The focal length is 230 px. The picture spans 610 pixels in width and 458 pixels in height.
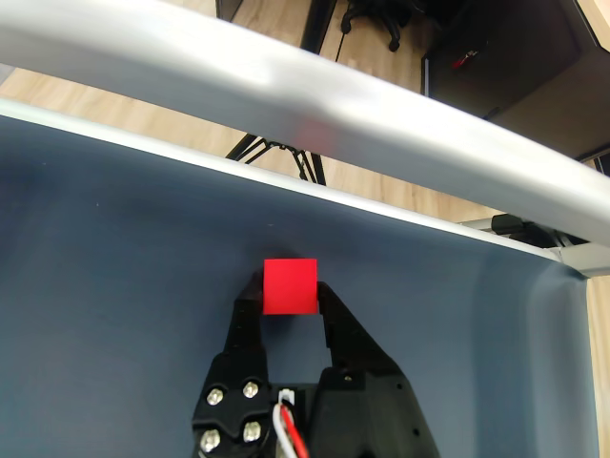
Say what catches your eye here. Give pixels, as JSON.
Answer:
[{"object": "red cube", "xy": [291, 284]}]

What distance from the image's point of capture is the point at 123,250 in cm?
14.0

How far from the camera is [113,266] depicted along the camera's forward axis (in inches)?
5.39

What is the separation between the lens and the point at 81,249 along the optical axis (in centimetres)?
13.5

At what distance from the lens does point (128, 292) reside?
0.135 meters
